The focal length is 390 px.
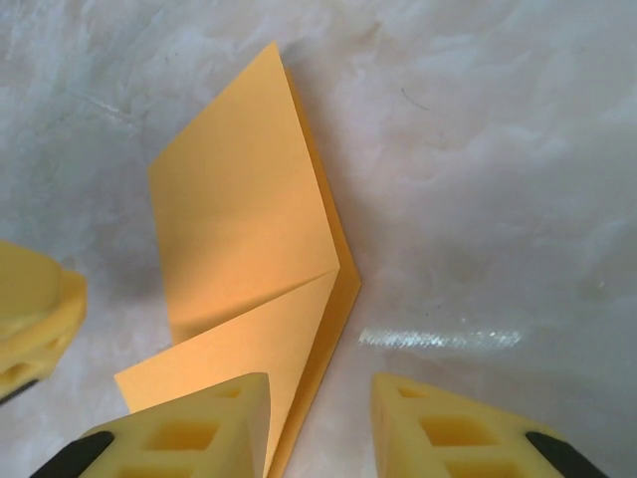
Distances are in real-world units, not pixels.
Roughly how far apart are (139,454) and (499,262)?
0.097m

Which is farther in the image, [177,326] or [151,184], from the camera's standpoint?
[151,184]

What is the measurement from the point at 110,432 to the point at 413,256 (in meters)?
0.091

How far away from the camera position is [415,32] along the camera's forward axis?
13.7 centimetres

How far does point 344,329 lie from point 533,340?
2.19 inches

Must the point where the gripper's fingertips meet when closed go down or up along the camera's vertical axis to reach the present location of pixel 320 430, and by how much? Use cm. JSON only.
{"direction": "down", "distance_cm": 2.6}

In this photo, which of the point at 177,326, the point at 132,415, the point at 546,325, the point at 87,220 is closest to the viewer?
the point at 132,415

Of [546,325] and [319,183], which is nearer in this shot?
[546,325]

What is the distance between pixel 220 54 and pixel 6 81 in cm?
25.1

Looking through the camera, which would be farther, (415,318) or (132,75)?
(132,75)

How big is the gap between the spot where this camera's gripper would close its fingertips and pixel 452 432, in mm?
33

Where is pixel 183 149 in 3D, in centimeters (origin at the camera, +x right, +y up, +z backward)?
(-6.3, 4.4, -18.3)

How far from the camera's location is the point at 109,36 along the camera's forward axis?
0.246 metres

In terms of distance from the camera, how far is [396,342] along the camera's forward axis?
12.1cm

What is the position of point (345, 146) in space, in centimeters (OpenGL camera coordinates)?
(1.0, 3.5, -14.3)

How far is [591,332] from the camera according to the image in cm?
9.7

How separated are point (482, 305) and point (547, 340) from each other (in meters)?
0.018

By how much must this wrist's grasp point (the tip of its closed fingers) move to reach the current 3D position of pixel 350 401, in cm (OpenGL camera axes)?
(1.0, -1.5, -3.1)

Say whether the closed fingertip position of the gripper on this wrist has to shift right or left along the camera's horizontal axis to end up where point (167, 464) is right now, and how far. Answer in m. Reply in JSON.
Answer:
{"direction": "left", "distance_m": 0.023}

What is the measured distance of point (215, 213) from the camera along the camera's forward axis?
163 millimetres

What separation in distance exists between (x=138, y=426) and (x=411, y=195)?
0.098 meters

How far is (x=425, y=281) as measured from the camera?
4.71 inches

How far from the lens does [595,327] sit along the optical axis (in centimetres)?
9.6

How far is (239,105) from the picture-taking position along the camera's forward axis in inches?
6.38

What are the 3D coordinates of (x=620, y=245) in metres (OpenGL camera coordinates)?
(0.075, -0.001, -0.097)

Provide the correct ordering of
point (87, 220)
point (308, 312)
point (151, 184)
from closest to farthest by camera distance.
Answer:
point (308, 312) < point (151, 184) < point (87, 220)

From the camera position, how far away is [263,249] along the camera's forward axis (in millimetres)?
145
